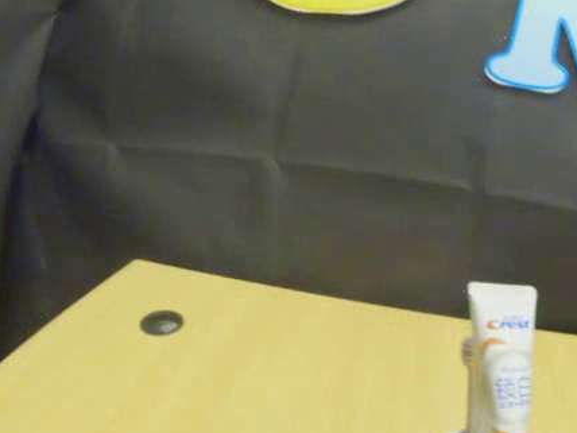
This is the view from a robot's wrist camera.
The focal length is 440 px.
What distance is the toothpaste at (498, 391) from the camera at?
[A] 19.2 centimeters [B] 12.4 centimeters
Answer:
[A]
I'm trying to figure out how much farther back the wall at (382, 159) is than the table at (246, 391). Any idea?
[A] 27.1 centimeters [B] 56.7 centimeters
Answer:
[A]
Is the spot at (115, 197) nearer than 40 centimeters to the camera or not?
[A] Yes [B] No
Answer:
[B]
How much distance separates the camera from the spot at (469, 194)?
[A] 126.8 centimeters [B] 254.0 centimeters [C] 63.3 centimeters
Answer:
[C]
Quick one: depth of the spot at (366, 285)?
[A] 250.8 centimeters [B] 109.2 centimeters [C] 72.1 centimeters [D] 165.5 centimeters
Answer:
[C]
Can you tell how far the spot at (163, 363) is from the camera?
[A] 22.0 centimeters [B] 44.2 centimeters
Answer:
[B]
